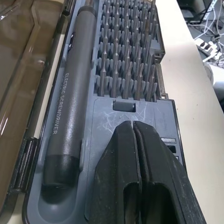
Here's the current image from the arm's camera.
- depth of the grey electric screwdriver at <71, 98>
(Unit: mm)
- 102 mm
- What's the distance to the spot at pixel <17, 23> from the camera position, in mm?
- 164 mm
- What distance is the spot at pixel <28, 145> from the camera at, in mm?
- 97 mm
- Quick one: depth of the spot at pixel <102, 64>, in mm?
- 128 mm
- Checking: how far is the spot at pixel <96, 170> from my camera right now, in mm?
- 68 mm
